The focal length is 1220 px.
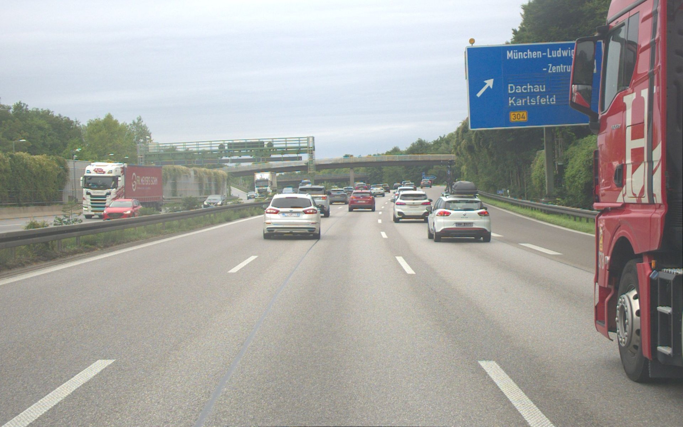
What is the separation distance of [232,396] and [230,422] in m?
0.90

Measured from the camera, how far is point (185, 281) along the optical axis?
68.7 ft

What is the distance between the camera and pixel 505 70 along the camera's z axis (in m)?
72.8

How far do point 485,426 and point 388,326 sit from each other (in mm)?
6181

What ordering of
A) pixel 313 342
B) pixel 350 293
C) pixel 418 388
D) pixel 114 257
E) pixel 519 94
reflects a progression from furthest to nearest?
pixel 519 94 → pixel 114 257 → pixel 350 293 → pixel 313 342 → pixel 418 388

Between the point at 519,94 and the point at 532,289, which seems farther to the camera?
the point at 519,94

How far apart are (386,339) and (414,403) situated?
12.6 feet

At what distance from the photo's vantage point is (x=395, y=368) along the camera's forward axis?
10.7 m

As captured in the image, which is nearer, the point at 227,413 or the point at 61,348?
the point at 227,413

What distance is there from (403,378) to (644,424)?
2.49 m

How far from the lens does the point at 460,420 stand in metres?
8.30

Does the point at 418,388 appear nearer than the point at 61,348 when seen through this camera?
Yes

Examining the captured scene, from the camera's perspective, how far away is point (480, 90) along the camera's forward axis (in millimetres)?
72917

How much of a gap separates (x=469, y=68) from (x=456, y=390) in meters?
64.5

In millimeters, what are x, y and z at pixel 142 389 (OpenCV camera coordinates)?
(-1527, 1387, 9439)

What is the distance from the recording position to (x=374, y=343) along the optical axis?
12399mm

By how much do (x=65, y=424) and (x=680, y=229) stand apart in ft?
14.4

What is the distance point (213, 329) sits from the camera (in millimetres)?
13643

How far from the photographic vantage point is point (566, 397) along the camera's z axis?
9.26m

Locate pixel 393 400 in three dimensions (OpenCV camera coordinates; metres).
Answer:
(0.41, 1.43, 9.16)

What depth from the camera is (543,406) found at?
897 centimetres

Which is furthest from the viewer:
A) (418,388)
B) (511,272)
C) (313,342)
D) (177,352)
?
(511,272)

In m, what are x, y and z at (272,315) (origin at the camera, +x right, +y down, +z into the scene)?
(-0.84, 1.33, 15.33)
